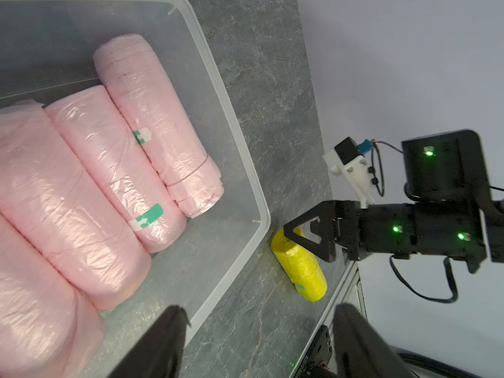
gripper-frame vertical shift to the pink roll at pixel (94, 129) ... 3.7cm up
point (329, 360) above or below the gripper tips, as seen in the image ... below
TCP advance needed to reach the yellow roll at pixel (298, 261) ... 22.2cm
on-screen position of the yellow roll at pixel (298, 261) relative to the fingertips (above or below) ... above
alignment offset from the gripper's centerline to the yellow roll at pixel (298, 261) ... 6.6cm right, then 19.2cm down
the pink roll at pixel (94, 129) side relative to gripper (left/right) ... left
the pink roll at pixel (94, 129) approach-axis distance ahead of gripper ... 10.4cm
